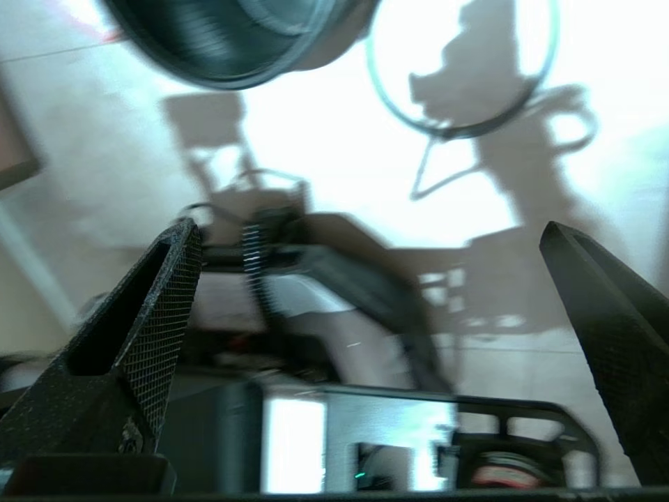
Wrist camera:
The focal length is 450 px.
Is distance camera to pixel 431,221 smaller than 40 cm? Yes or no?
no
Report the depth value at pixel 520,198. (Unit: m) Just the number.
0.692
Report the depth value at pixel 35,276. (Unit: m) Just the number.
1.027
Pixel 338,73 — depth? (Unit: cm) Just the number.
67.0
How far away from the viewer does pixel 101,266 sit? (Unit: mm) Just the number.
982
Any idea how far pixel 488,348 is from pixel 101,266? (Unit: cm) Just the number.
82.8
